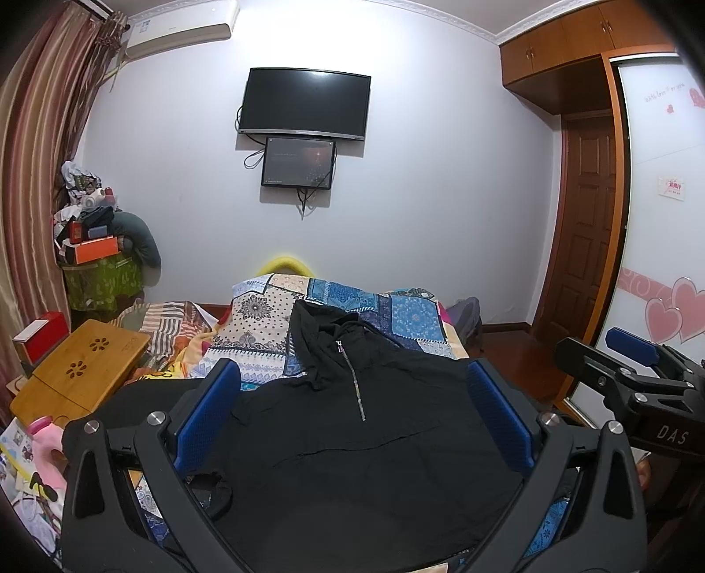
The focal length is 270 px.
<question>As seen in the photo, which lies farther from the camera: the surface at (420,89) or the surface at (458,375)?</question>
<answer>The surface at (420,89), it's more distant.</answer>
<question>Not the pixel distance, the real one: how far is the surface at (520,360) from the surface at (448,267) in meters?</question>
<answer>Roughly 0.91 m in a straight line.</answer>
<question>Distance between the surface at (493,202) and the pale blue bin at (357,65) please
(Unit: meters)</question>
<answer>The camera can't see the pale blue bin from here.</answer>
